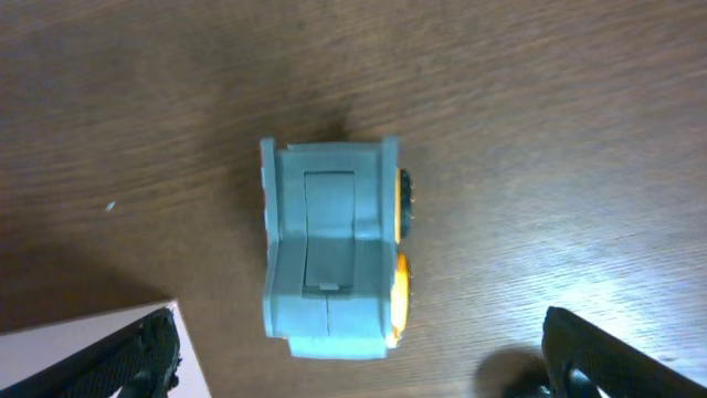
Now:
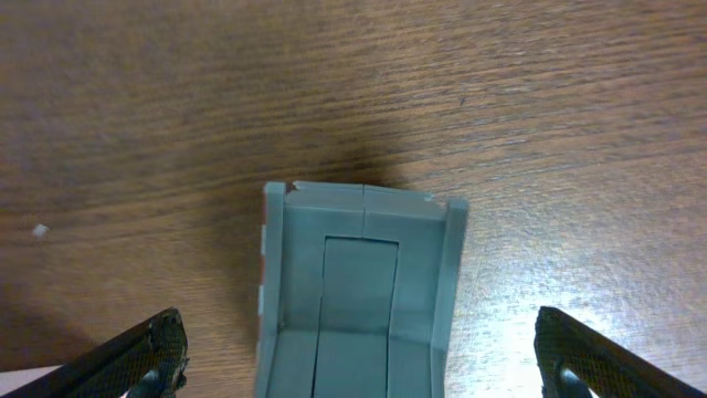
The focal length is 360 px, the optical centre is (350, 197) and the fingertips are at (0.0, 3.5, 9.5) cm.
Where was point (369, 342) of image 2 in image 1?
[341, 243]
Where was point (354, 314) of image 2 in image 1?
[330, 225]
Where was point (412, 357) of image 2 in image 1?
[370, 250]
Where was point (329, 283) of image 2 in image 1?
[311, 205]
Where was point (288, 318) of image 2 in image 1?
[286, 233]
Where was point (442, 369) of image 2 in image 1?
[392, 258]
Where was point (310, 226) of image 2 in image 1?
[293, 165]
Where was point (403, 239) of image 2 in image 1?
[356, 169]
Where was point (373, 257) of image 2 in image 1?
[338, 183]
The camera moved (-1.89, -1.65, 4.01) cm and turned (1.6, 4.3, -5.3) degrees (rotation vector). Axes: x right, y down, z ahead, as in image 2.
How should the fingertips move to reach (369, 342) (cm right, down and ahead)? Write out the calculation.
Match in image 1: (341, 243)
Lens distortion: small
Corrected for the turn = (341, 243) rotated by (-1.6, -4.3, 5.3) degrees = (309, 251)
Shift in y = 251 - 342 = -91 px
Pixels from centre = 251 - 197 = 54 px
Depth = (focal length * move down - pixels from centre * move ahead) / shift = (360 * (-1.65) - 54 * 4.01) / (-91) = (-594 - 216.54) / (-91) = -810.54 / (-91) = 8.9 cm
Right of the camera = (x - centre x) * depth / focal length = (369 - 350) * 8.9 / 360 = 0.5 cm
Down from the camera = (y - centre y) * depth / focal length = (342 - 197) * 8.9 / 360 = 3.6 cm
Offset = (right, down, depth) - fingertips = (0.5, 3.6, 8.9) - (0.0, 3.5, 9.5) = (0.5, 0.1, -0.6) cm
Between the fingers? yes
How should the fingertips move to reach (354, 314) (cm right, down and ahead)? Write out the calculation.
Match in image 1: (330, 225)
Lens distortion: small
Corrected for the turn = (330, 225) rotated by (-1.6, -4.3, 5.3) degrees = (300, 232)
Shift in y = 232 - 314 = -82 px
Pixels from centre = 232 - 197 = 35 px
Depth = (focal length * move down - pixels from centre * move ahead) / shift = (360 * (-1.65) - 35 * 4.01) / (-82) = (-594 - 140.35) / (-82) = -734.35 / (-82) = 9.0 cm
Right of the camera = (x - centre x) * depth / focal length = (354 - 350) * 9.0 / 360 = 0.1 cm
Down from the camera = (y - centre y) * depth / focal length = (314 - 197) * 9.0 / 360 = 2.9 cm
Offset = (right, down, depth) - fingertips = (0.1, 2.9, 9.0) - (0.0, 3.5, 9.5) = (0.1, -0.6, -0.5) cm
Between the fingers? yes
